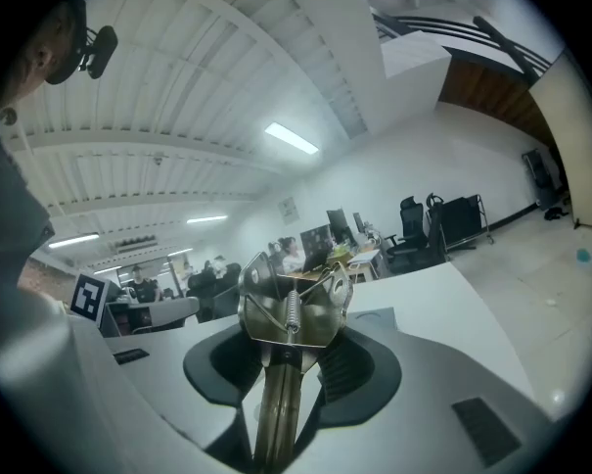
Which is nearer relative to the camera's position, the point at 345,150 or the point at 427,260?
the point at 427,260

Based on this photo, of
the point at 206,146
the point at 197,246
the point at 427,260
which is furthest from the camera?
the point at 197,246

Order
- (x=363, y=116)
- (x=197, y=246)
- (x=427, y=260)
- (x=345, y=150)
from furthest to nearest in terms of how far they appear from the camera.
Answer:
(x=197, y=246) → (x=345, y=150) → (x=363, y=116) → (x=427, y=260)

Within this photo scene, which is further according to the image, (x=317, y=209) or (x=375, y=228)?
(x=317, y=209)

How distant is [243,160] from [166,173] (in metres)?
1.51

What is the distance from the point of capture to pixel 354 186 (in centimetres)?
319.0

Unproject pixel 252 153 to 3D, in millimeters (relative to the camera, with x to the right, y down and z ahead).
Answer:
(-889, -1747, 2787)

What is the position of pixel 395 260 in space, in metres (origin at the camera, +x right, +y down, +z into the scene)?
(1.326, 0.302, 1.749)

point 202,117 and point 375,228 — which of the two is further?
point 375,228

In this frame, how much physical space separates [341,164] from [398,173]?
1.30 meters

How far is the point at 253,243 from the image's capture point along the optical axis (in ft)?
15.57

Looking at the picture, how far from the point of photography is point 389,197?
285.1 centimetres

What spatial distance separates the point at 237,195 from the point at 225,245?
80.06 inches

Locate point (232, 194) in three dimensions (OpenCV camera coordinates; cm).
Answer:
(-191.8, -129.4, 418.5)

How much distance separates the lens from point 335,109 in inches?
86.80

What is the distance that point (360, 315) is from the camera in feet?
1.37

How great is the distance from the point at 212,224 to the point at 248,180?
253.2 cm

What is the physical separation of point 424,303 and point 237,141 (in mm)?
3085

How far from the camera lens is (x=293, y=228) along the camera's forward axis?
4008 mm

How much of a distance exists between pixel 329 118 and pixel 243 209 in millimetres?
3734

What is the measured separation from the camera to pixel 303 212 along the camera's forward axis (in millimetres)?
3808

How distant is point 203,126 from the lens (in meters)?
1.66

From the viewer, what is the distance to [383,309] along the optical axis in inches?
15.84
